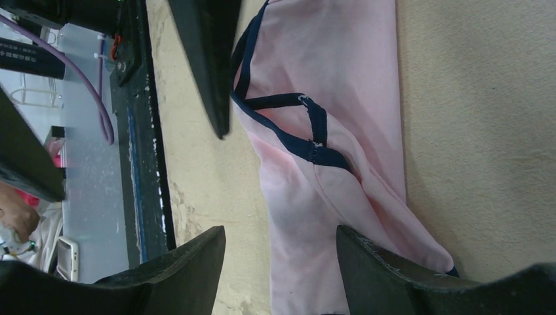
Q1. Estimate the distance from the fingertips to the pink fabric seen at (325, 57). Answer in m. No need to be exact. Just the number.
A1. 0.10

